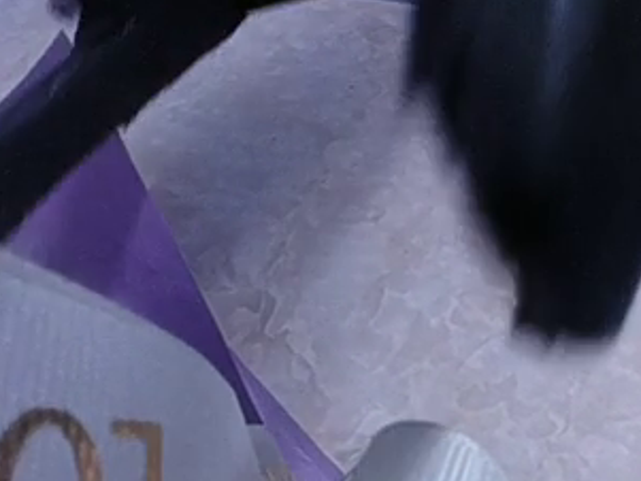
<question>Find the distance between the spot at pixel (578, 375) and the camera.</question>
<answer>about 11.1 inches</answer>
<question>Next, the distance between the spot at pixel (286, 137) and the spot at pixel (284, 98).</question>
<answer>about 2.0 inches</answer>
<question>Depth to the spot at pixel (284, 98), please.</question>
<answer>about 18.8 inches</answer>
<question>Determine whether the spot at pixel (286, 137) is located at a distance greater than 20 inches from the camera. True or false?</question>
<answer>false</answer>
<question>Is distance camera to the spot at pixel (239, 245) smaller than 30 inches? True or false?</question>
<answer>true</answer>
